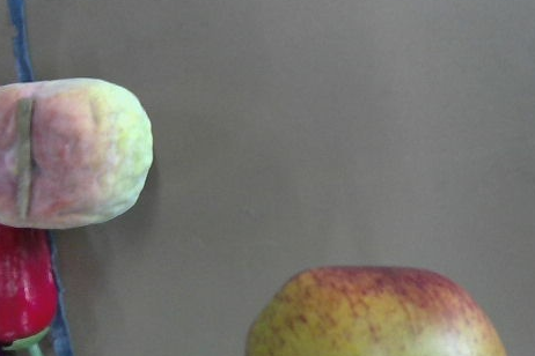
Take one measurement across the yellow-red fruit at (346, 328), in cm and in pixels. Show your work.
Physical size ≈ 6.5 cm
Opposite edges: (251, 328), (492, 328)
Size in pixels = 492 − 251 = 241 px
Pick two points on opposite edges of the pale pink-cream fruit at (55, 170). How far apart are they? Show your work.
Physical size ≈ 6.5 cm
Opposite edges: (55, 80), (55, 228)
Size in pixels = 228 − 80 = 148 px
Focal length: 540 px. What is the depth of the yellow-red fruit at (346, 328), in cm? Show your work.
Depth = focal length × physical size ÷ size in pixels = 540 × 6.5 ÷ 241 = 14.6 cm
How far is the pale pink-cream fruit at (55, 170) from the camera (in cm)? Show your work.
Depth = focal length × physical size ÷ size in pixels = 540 × 6.5 ÷ 148 = 23.7 cm
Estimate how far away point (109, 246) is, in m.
0.287
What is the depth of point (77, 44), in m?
0.296
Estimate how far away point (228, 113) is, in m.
0.291
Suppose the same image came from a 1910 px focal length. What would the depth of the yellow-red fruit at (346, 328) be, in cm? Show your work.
Depth = focal length × physical size ÷ size in pixels = 1910 × 6.5 ÷ 241 = 51.5 cm
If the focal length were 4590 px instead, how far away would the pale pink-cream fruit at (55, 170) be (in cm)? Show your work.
Depth = focal length × physical size ÷ size in pixels = 4590 × 6.5 ÷ 148 = 201.6 cm
